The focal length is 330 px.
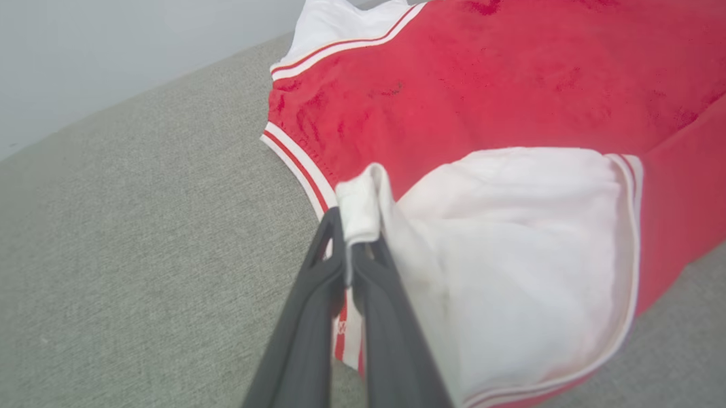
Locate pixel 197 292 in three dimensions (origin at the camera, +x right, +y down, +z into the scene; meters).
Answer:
(-0.090, 0.048, 0.181)

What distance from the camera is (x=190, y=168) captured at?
0.239 meters

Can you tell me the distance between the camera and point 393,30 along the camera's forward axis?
11.20 inches

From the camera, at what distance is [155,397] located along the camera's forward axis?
6.11 inches

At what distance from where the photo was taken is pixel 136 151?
266mm

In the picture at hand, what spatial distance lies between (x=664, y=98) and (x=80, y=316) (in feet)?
1.230

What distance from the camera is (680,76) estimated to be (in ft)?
0.689

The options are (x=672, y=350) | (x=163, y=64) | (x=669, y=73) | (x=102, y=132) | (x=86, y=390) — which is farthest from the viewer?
(x=163, y=64)

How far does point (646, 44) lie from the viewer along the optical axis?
23.0cm

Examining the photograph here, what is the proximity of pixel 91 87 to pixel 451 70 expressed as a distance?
0.509m

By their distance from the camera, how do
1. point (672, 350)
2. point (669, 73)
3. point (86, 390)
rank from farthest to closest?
point (669, 73) → point (86, 390) → point (672, 350)

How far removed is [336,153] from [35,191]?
264 millimetres

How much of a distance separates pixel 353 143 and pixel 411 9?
163mm

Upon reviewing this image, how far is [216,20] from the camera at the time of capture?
0.462 m

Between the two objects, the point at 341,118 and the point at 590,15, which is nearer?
the point at 341,118

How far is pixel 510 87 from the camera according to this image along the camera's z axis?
8.89 inches

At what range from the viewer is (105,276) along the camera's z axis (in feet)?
0.647

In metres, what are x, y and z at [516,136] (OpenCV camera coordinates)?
(0.094, -0.041, 0.202)

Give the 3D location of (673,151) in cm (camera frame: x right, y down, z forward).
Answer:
(15.2, -2.6, 15.8)

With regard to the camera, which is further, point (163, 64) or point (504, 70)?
point (163, 64)

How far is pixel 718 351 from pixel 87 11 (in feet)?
2.109

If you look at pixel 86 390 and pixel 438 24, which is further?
pixel 438 24

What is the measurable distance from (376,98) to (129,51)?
42.1 cm
